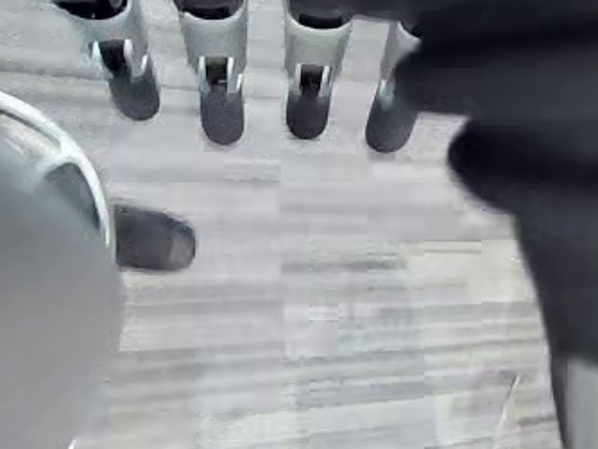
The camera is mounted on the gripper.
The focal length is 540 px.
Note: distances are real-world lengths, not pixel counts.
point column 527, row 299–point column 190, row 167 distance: 461 mm
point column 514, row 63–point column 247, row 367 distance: 566 mm
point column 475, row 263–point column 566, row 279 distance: 630 mm
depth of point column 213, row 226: 585 mm
